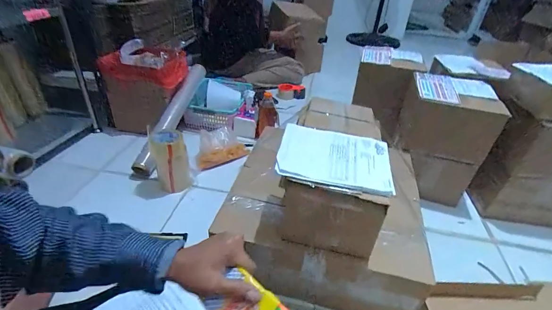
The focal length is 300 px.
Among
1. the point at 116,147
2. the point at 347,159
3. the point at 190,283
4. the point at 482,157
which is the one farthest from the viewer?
the point at 116,147

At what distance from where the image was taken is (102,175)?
3.390ft

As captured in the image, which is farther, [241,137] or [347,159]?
[241,137]

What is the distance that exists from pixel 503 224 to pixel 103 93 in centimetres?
152.4

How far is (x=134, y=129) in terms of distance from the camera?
1.28 metres

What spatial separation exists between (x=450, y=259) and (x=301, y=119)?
20.59 inches

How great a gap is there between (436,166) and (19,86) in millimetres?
1528

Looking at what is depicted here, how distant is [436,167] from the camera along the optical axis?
0.97m

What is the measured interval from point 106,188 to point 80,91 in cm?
50.0

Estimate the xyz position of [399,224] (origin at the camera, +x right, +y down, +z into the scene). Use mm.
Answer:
(263, 149, 637)

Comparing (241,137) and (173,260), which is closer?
(173,260)

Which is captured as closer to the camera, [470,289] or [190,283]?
[190,283]

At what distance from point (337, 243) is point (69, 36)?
1269 mm

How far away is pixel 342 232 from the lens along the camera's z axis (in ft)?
1.82

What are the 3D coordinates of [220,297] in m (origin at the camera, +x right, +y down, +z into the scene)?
(-0.062, 0.160, 0.336)

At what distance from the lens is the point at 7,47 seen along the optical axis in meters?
1.10

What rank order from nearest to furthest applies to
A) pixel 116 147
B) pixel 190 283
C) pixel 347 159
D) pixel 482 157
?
pixel 190 283 → pixel 347 159 → pixel 482 157 → pixel 116 147

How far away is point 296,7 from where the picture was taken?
191.7cm

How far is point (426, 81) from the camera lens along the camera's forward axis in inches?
36.55

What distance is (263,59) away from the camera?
1.87m

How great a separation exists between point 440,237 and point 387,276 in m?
0.37

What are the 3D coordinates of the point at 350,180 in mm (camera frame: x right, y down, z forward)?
(131, 44, 524)

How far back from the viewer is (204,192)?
3.225 feet
